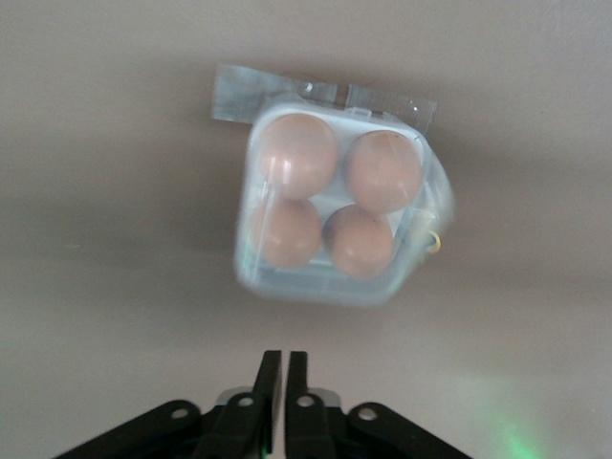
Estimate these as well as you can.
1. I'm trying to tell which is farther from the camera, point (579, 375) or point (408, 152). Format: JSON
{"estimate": "point (579, 375)"}
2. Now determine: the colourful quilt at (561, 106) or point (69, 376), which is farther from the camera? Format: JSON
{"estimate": null}
